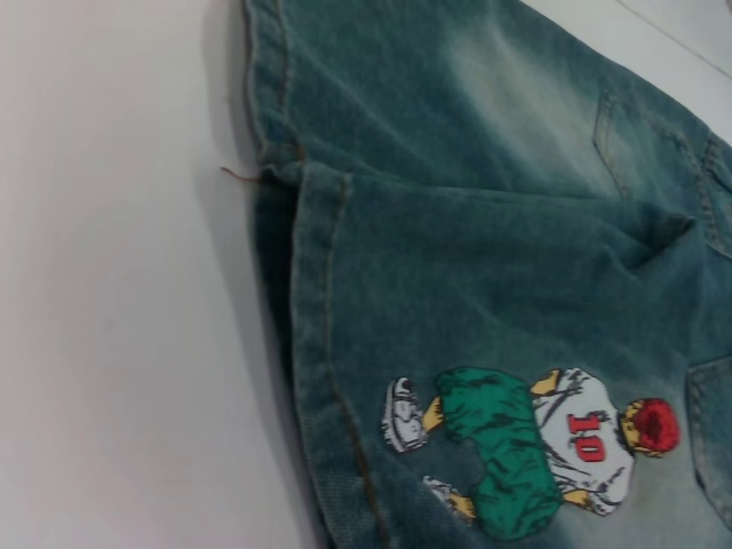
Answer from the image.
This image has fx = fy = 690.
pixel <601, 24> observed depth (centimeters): 53.4
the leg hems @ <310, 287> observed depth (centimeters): 21.4
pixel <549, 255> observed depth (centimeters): 29.6
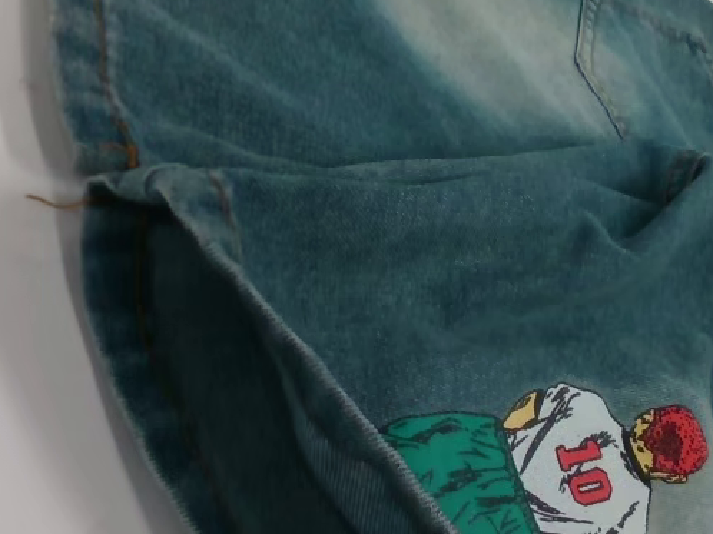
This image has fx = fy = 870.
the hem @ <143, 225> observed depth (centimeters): 21.0
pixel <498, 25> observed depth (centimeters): 36.9
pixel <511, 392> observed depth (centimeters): 26.1
